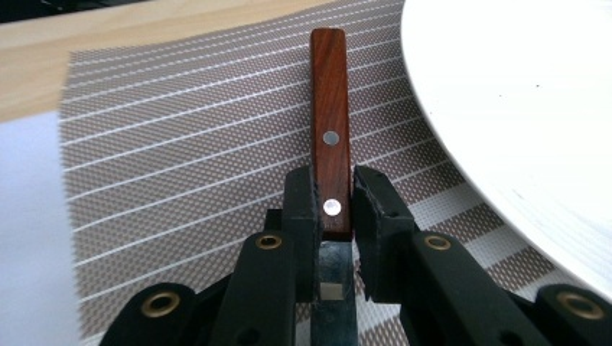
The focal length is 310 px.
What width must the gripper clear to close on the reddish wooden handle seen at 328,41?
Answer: 12 millimetres
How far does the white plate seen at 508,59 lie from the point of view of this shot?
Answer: 161 millimetres
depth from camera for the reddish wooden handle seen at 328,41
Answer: 120 millimetres
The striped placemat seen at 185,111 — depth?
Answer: 140 millimetres
